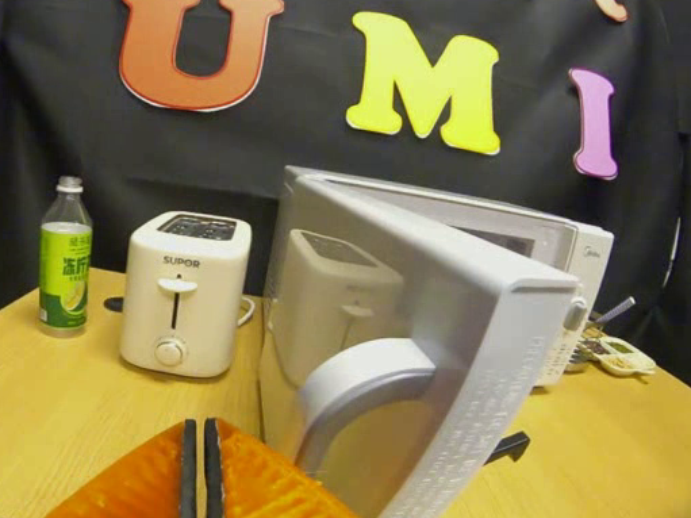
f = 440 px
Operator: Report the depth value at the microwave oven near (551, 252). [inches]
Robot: 17.9 inches
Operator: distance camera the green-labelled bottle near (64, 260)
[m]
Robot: 0.358 metres
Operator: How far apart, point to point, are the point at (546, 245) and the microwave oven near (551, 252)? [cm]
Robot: 1.1 centimetres
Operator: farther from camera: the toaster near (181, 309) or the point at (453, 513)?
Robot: the toaster near (181, 309)
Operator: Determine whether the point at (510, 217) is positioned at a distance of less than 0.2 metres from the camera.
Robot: no
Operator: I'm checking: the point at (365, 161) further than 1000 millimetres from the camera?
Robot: no
